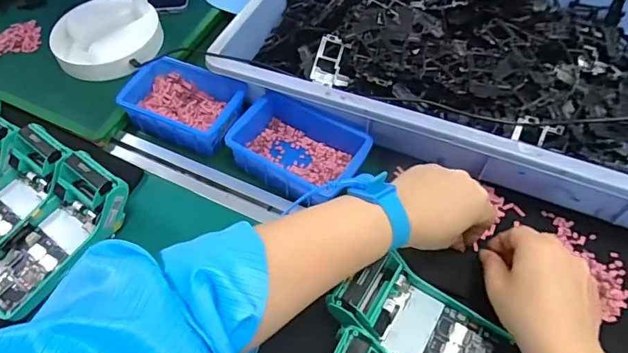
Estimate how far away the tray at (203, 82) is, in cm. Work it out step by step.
Edges: (128, 81), (233, 123)
Real size ≈ 15.0 cm
Apparent size = √((233 - 128)² + (123 - 81)²) = 113 px
Focal length ≈ 440 px
Distance from the camera = focal length · real size / apparent size = 440 · 15.0 / 113 = 58.4 cm
